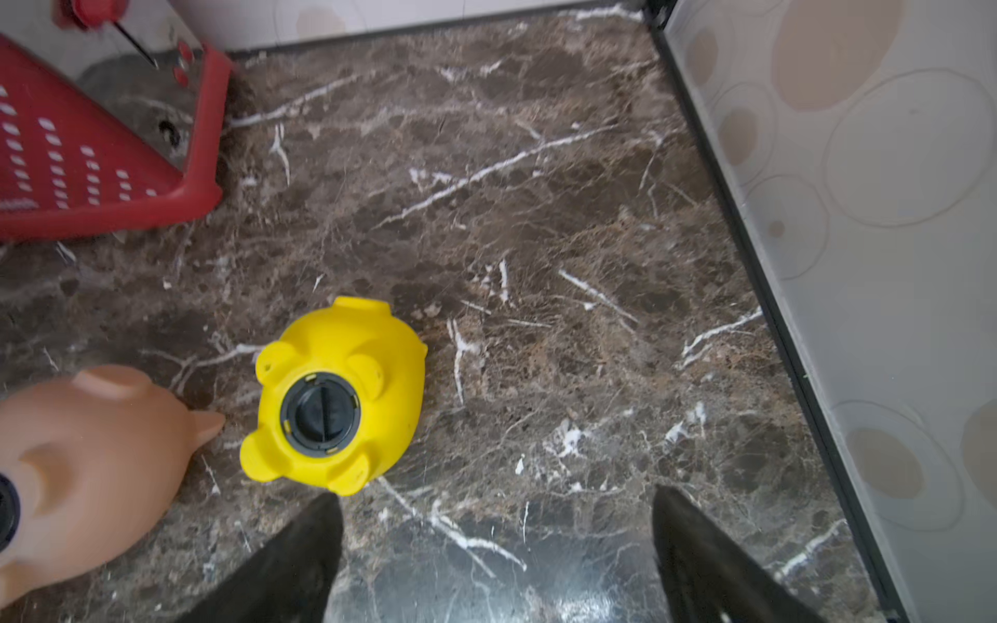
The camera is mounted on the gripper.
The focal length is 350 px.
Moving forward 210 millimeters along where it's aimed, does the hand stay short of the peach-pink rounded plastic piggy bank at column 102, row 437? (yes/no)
no
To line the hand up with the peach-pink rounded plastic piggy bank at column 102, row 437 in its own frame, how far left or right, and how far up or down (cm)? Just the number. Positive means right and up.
[-23.0, -6.4]
